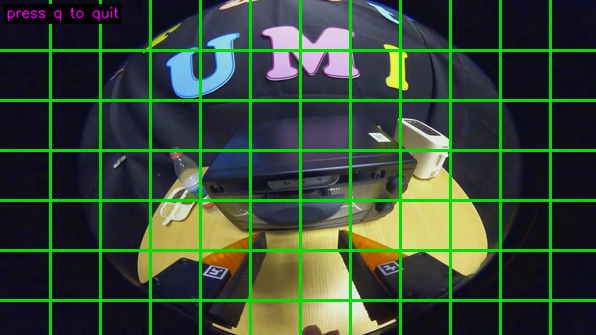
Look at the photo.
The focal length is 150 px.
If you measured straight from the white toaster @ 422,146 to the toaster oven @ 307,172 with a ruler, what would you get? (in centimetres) 42.3 centimeters
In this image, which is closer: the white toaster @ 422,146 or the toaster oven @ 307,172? the toaster oven
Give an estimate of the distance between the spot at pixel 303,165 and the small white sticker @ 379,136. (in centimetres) 15.9 centimeters
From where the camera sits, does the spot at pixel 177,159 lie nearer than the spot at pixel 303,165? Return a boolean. false
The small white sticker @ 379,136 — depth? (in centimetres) 23.5 centimeters
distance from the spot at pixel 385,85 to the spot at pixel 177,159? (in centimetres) 80.1 centimeters
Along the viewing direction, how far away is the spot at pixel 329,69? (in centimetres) 44.2 centimeters
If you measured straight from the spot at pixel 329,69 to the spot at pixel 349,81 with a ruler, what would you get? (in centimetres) 10.2 centimeters
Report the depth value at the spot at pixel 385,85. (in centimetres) 48.8 centimeters
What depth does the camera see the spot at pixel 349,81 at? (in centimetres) 48.3 centimeters
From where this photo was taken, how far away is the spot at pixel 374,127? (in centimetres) 27.6 centimeters
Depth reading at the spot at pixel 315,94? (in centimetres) 51.4 centimeters
